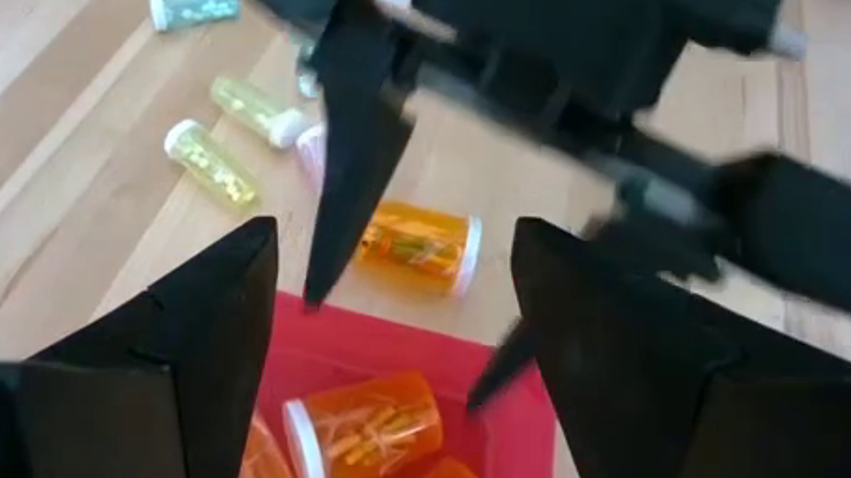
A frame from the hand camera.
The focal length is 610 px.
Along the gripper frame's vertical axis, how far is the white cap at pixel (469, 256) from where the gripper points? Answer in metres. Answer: 0.110 metres down
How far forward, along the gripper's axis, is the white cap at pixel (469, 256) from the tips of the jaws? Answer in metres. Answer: 0.190 metres
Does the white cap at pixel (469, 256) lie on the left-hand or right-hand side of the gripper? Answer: right
